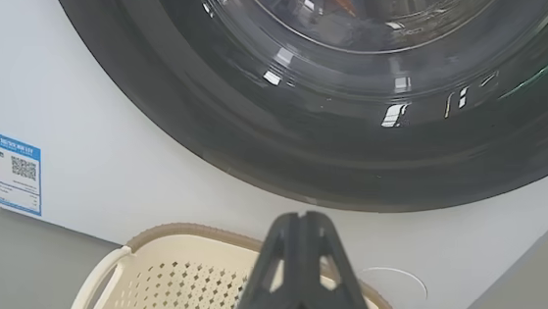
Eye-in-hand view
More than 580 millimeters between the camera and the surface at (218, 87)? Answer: No
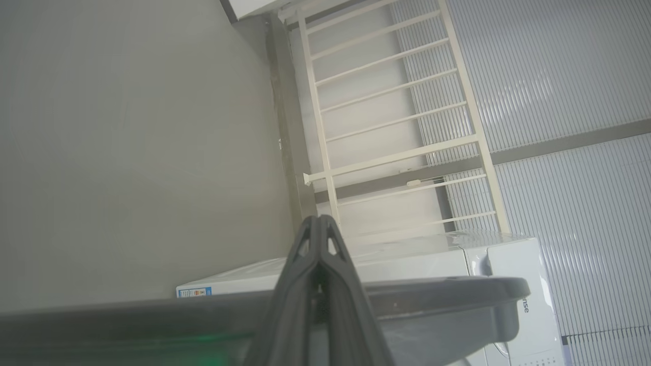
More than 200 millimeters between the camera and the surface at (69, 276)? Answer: Yes
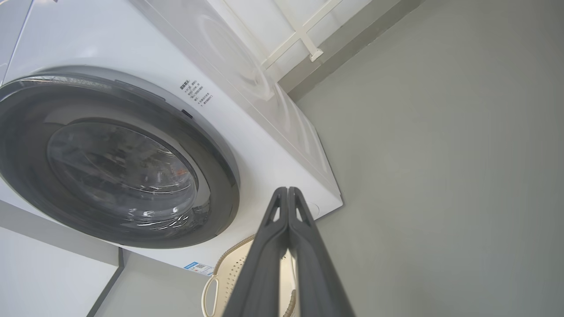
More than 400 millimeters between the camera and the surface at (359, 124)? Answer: Yes
